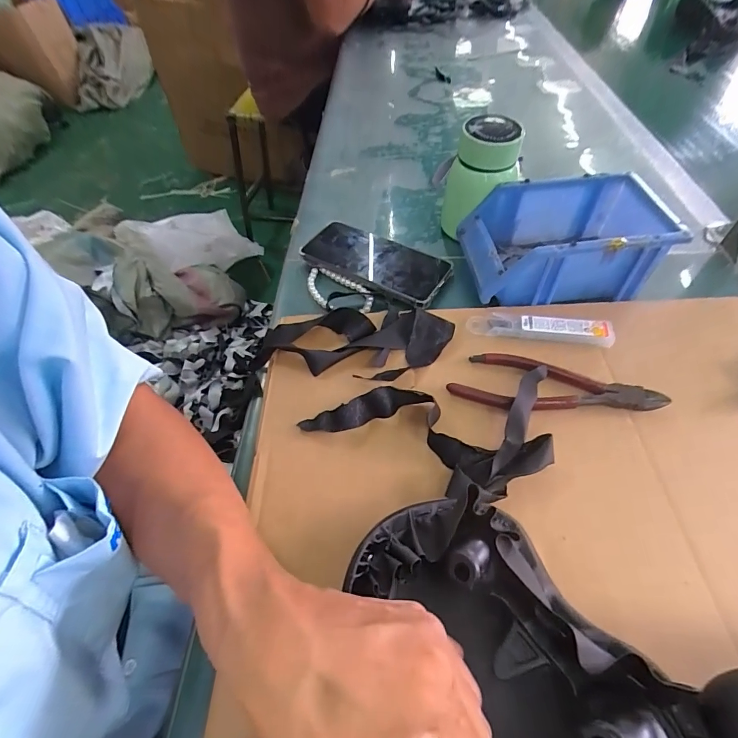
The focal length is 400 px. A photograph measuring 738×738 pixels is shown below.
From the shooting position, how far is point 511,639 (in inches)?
7.84

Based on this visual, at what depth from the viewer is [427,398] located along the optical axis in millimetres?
320

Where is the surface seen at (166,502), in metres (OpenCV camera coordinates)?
(-0.101, 0.067, 0.199)

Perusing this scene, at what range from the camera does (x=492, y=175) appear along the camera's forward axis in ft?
1.421

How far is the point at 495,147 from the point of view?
40.3cm

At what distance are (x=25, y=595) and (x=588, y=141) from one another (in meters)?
1.181

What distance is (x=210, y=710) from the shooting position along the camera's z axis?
0.242 meters

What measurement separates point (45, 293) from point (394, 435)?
23.1 centimetres

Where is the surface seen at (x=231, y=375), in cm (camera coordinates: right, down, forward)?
(-40.6, 2.0, 117.3)

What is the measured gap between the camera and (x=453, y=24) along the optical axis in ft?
4.339

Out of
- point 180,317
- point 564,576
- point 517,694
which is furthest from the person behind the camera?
point 180,317

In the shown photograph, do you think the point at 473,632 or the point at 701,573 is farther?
the point at 701,573

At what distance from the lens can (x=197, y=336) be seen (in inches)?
50.89

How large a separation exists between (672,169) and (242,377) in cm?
105.9

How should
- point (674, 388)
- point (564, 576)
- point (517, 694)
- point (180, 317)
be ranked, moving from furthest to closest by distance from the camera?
point (180, 317) > point (674, 388) > point (564, 576) > point (517, 694)

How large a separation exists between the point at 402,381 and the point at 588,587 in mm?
192

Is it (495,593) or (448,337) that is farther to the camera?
(448,337)

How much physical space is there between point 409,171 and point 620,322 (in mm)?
412

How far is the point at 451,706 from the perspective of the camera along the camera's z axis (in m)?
0.140

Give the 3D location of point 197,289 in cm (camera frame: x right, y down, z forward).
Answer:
(-57.9, -27.1, 134.5)

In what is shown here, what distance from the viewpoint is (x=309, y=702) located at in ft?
0.443

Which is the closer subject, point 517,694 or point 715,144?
point 517,694

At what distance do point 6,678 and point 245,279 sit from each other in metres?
1.528
